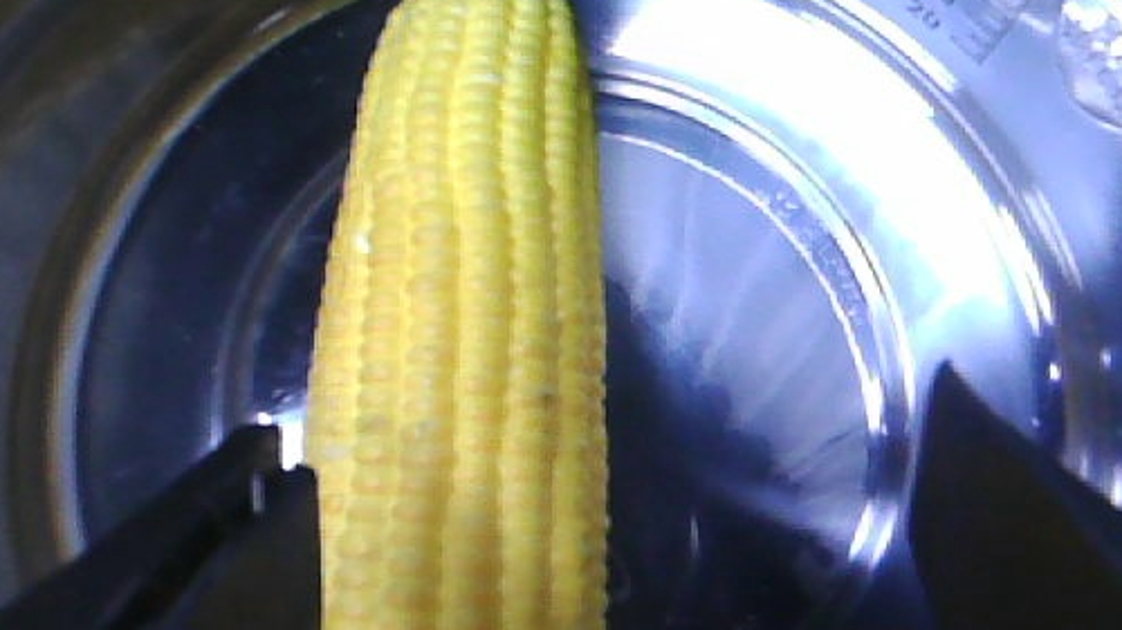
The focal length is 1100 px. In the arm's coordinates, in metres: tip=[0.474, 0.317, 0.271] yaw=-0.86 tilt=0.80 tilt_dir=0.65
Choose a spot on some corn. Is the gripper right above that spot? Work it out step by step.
Corn: at (456, 391)
Spot straight below the gripper: (598, 554)
Offset right in the image ≈ -0.021 m
Offset up in the image ≈ 0.022 m
Image right, in the arm's axes = (cos(yaw), sin(yaw)) = (cos(-0.86), sin(-0.86)) = (0.652, -0.758)
Image up, in the arm's axes = (-sin(yaw), cos(yaw)) = (0.758, 0.652)
Move = offset right · image right + offset up · image up = -0.021 · (0.652, -0.758) + 0.022 · (0.758, 0.652) = (0.003, 0.030) m
Goal = tip + move = (0.474, 0.317) + (0.003, 0.030) = (0.477, 0.347) m
Distance to move = √(0.003² + 0.030²) = 0.030 m
Lined up (within 0.02 m)? 0.030 ≥ 0.02, so no
